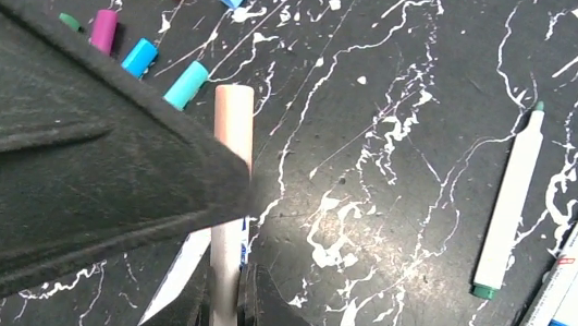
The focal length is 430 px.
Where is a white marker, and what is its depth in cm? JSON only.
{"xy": [497, 246], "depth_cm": 22.7}
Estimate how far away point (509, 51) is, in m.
0.240
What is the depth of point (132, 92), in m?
0.076
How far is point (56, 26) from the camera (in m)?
0.067
